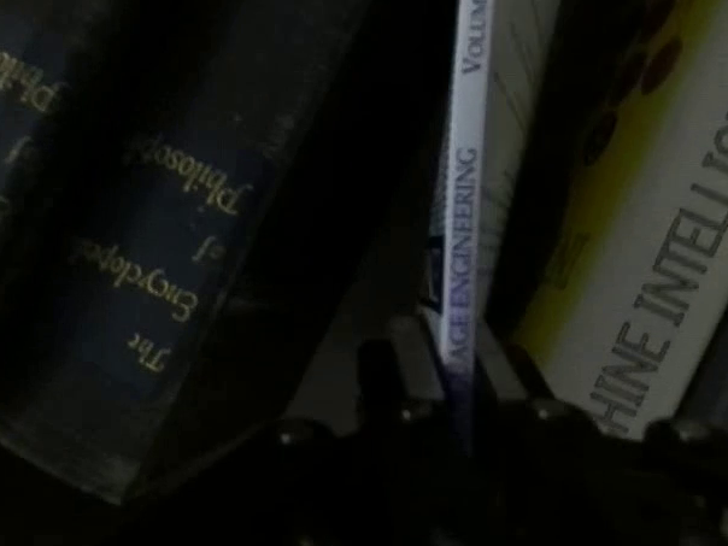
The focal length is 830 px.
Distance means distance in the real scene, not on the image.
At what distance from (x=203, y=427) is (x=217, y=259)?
0.053 m

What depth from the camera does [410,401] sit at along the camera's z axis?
13.0 centimetres

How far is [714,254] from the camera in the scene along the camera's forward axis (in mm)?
255

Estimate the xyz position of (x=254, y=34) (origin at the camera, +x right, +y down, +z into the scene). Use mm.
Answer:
(-25, -55, 188)

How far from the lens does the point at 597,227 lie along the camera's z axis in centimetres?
27.2

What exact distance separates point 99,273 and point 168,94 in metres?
0.045

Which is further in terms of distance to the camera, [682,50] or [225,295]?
[682,50]

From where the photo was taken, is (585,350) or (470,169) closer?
(470,169)

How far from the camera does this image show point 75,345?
0.189 m

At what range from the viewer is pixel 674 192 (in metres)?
0.255

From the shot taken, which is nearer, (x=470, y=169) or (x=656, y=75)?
(x=470, y=169)

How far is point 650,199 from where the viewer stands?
257mm

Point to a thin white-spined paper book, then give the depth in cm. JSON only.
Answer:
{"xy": [473, 93], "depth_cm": 14.4}

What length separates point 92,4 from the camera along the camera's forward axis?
17.3 centimetres

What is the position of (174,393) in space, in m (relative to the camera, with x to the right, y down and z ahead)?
(-0.044, 0.028, 0.189)

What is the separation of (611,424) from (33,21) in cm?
19.8

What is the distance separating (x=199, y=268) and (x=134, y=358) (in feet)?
0.086

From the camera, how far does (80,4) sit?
17.3cm
